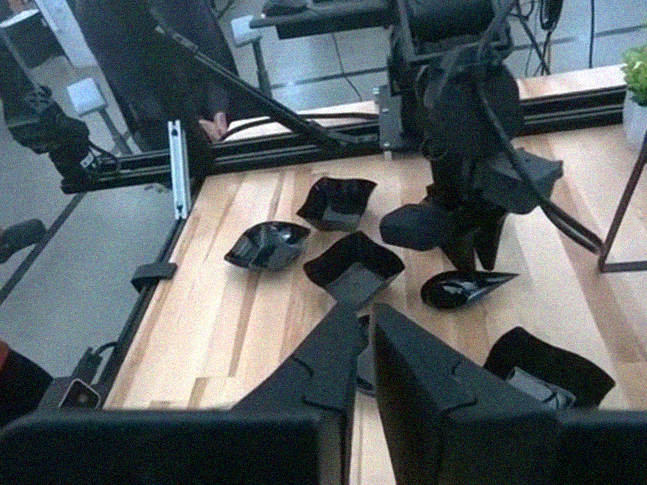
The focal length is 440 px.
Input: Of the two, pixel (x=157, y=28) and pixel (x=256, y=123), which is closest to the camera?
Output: Pixel (x=157, y=28)
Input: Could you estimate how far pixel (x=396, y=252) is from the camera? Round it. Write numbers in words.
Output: Fifty-three centimetres
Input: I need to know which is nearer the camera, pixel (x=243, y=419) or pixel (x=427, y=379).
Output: Pixel (x=243, y=419)
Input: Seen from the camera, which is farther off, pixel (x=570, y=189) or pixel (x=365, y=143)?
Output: Pixel (x=365, y=143)
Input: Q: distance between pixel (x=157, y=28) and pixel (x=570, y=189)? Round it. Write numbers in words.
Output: Fifty-eight centimetres
